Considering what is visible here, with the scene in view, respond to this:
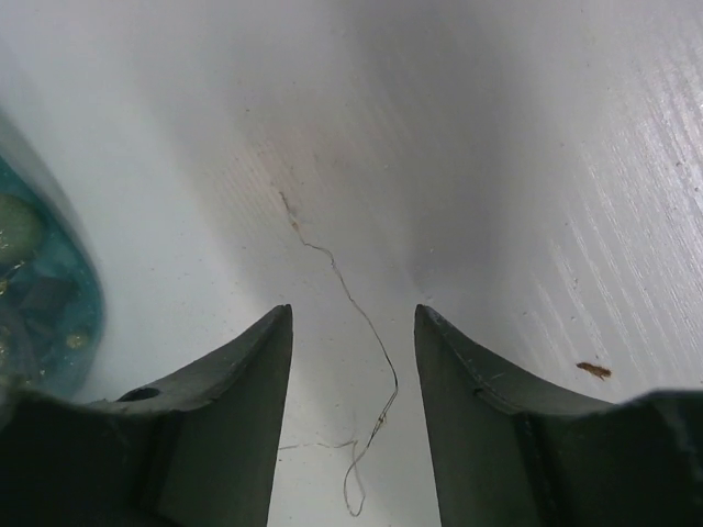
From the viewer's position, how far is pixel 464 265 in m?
0.15

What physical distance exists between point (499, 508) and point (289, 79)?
0.14 meters

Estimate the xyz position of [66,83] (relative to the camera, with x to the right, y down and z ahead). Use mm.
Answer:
(-141, -88, 206)

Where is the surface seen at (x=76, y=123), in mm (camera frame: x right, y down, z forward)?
(-140, -71, 213)

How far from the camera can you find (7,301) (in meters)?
0.26

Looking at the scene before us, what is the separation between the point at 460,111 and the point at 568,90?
0.099 feet

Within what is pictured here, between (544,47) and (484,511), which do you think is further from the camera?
(544,47)

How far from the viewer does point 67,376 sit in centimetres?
28.0

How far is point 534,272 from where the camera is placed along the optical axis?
14.0cm

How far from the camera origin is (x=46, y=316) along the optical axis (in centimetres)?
25.7

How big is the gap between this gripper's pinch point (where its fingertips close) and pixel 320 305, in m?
0.04

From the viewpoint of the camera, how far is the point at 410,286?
162mm

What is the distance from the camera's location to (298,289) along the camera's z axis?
186 millimetres

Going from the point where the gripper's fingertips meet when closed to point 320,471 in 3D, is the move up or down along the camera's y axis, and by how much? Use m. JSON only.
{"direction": "down", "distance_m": 0.090}

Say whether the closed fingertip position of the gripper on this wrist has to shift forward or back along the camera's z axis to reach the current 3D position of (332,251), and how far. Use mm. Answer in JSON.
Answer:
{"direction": "forward", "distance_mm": 22}

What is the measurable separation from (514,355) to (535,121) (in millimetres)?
79

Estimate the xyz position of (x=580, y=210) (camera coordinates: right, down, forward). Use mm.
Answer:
(67, -17, 127)

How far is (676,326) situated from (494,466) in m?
0.10

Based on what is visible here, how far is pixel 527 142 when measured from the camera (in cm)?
12.7

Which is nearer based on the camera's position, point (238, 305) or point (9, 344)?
point (238, 305)

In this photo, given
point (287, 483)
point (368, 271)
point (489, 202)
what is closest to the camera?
point (489, 202)

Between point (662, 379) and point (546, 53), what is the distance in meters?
0.10

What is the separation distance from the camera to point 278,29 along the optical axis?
150mm

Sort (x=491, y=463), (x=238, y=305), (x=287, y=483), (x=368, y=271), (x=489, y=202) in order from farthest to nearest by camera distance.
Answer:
(x=287, y=483) > (x=238, y=305) > (x=368, y=271) > (x=489, y=202) > (x=491, y=463)

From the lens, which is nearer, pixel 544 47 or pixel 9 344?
pixel 544 47

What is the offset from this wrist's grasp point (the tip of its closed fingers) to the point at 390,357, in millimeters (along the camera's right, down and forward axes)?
(15, 21, 27)

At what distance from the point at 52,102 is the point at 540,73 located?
0.751ft
